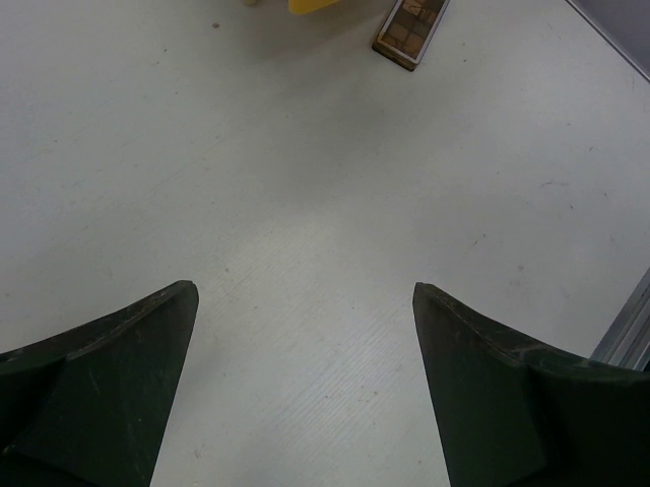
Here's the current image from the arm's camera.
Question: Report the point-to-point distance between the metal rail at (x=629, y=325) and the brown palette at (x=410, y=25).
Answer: approx. 38cm

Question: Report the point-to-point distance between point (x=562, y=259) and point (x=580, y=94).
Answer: approx. 21cm

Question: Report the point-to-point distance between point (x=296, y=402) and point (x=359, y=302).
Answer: approx. 10cm

